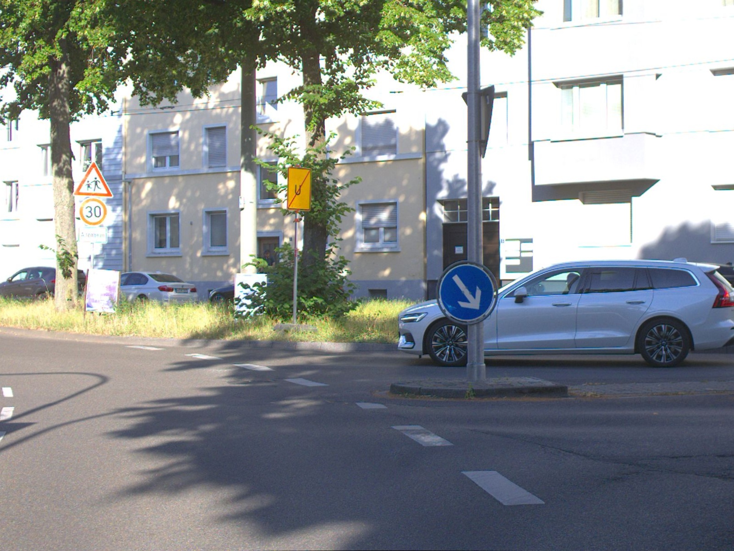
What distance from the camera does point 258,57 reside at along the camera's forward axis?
29973mm

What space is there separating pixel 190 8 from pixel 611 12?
57.0 feet

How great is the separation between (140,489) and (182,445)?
2.48 m

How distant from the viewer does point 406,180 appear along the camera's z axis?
49.9 meters

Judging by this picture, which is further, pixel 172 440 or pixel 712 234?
pixel 712 234

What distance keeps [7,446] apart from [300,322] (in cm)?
1617

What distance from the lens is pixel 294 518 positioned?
926 cm

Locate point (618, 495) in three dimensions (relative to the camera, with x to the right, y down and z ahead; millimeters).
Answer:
(1563, 1356, 9768)

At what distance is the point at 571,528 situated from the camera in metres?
8.60

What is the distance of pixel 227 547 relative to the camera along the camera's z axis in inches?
326

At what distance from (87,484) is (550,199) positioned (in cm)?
3624

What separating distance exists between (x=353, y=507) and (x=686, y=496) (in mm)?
2065

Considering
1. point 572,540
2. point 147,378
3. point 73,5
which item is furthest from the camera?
point 73,5

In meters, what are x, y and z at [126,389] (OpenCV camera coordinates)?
(-2.87, 1.35, 18.82)

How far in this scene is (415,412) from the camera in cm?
1497

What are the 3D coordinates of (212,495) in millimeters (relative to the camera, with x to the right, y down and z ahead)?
(-976, 1379, 9964)

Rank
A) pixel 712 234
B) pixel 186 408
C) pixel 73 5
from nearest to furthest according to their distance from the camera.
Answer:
1. pixel 186 408
2. pixel 73 5
3. pixel 712 234

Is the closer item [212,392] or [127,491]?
[127,491]

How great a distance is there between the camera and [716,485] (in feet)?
33.3

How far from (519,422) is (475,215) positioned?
3584 centimetres

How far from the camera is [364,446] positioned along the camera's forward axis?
40.9 feet

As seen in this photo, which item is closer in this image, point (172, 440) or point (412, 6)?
point (172, 440)

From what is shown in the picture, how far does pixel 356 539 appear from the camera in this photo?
8.51m
